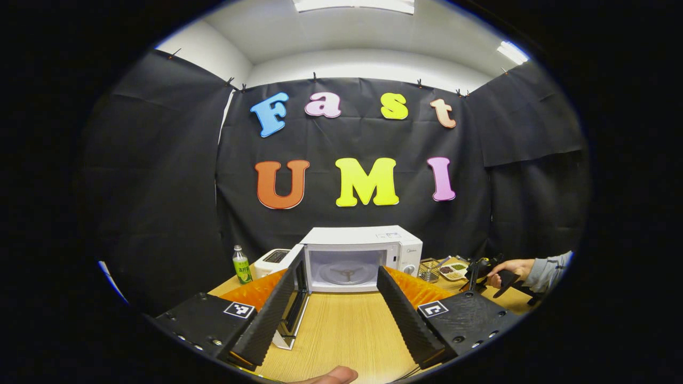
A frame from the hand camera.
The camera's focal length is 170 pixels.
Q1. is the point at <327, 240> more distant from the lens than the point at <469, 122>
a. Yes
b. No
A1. b. No

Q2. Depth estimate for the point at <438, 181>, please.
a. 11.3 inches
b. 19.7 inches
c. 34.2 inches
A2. c. 34.2 inches

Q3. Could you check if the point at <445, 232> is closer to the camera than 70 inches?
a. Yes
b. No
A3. a. Yes

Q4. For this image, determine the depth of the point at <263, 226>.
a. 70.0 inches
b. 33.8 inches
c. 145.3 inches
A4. b. 33.8 inches

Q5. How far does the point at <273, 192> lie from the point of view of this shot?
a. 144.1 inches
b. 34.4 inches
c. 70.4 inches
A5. b. 34.4 inches

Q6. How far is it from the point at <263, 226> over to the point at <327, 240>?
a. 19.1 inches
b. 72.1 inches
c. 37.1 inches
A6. a. 19.1 inches

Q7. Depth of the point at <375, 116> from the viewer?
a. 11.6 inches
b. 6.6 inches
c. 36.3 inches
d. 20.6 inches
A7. c. 36.3 inches

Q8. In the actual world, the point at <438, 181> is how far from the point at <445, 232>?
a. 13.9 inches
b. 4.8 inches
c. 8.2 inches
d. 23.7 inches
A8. a. 13.9 inches

